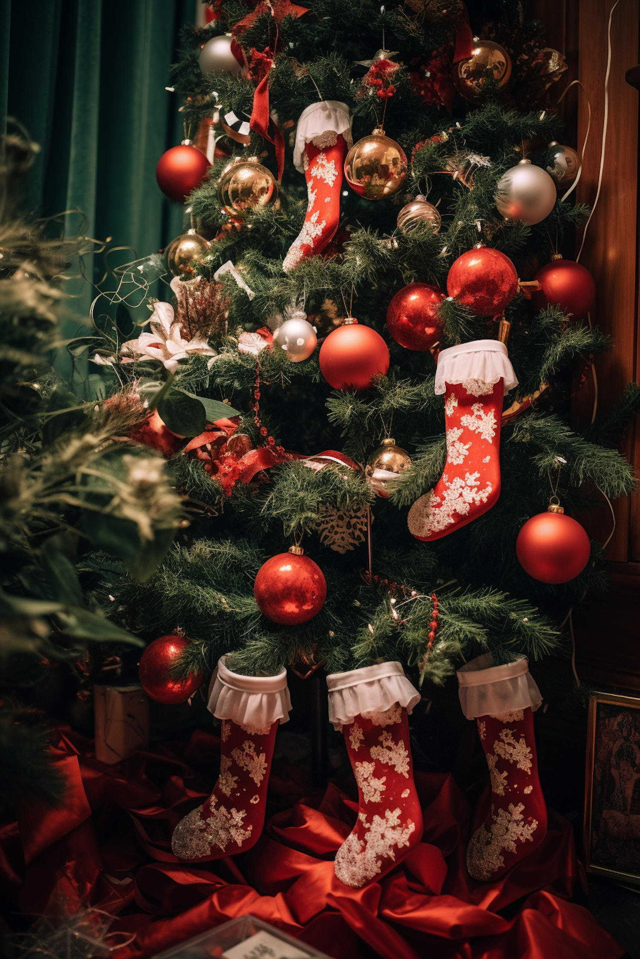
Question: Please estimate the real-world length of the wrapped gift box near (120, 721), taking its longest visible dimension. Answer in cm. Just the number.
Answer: 10.3

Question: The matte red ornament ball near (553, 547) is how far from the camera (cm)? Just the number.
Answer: 87.9

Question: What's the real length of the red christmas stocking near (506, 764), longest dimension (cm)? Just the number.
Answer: 24.1

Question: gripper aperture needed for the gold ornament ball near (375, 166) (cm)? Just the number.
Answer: 7.2

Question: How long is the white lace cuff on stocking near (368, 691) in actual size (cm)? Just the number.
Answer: 8.6

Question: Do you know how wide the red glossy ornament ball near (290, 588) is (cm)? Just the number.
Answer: 8.3

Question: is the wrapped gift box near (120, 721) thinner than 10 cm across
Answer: Yes

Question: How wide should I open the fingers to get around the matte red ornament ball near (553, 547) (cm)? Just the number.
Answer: 8.0

